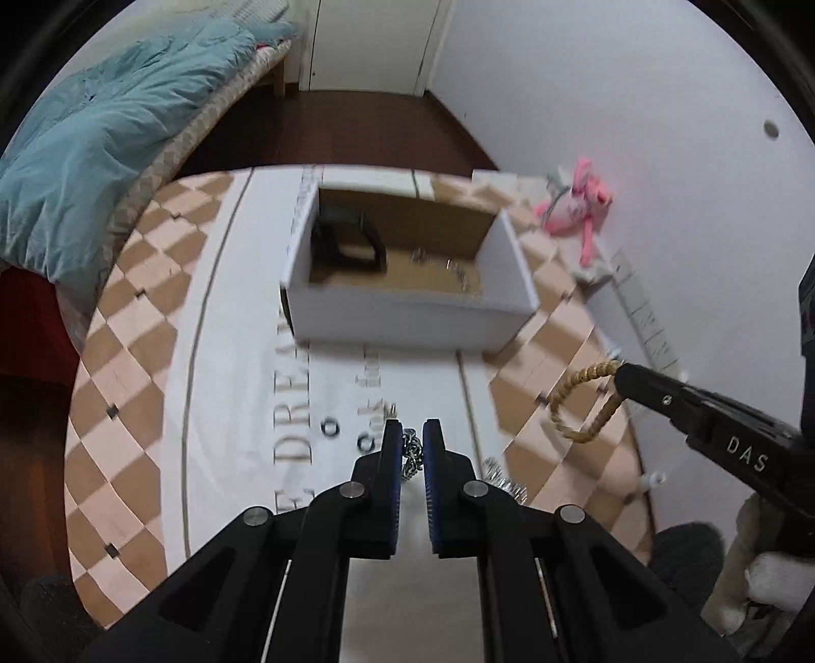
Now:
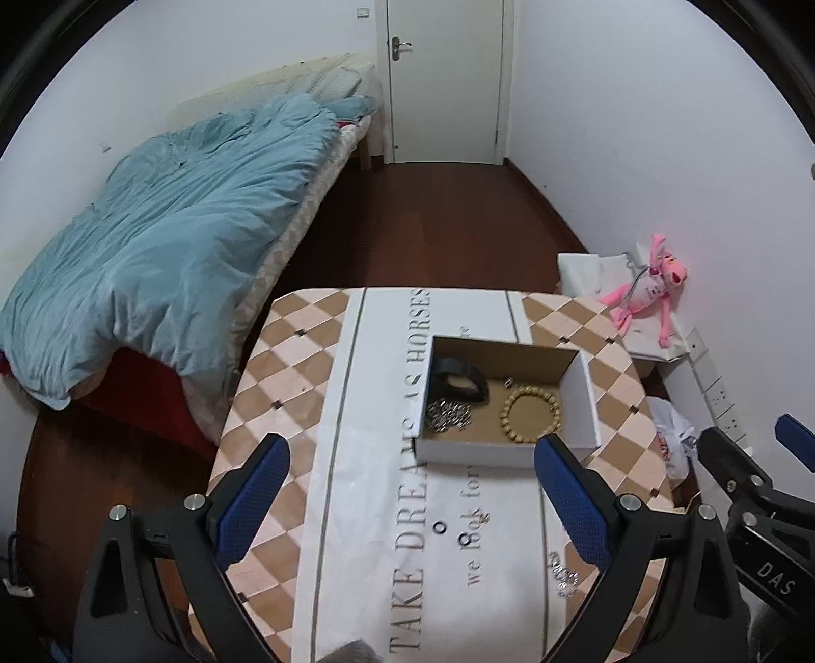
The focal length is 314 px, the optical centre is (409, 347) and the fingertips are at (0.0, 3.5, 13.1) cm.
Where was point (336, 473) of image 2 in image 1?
[198, 363]
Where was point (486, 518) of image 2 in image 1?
[392, 412]
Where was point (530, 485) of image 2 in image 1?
[447, 370]
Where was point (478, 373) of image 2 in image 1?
[374, 231]
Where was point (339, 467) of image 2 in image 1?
[201, 355]
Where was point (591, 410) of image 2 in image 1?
[520, 269]
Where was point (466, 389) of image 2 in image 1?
[360, 255]
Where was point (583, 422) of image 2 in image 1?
[511, 282]
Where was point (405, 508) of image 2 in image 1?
[283, 403]
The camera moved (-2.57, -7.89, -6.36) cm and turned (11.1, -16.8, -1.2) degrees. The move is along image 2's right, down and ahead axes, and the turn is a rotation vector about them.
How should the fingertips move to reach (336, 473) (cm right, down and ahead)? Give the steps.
In image 1: (198, 363)
Lens distortion: too large to triangulate
Estimated depth ≈ 30.9 cm
Right of the camera ≈ -7.8 cm
Down from the camera ≈ 13.5 cm
From the fingertips = (right, down, depth) - fingertips = (-7.8, 13.5, 30.9) - (0.0, 3.5, 13.1) = (-7.8, 10.0, 17.8) cm
Between the fingers? no
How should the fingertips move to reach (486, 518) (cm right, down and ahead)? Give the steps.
In image 1: (392, 412)
Lens distortion: too large to triangulate
Estimated depth ≈ 27.4 cm
Right of the camera ≈ 7.7 cm
Down from the camera ≈ 17.2 cm
From the fingertips = (right, down, depth) - fingertips = (7.7, 17.2, 27.4) - (0.0, 3.5, 13.1) = (7.7, 13.7, 14.3) cm
Between the fingers? no
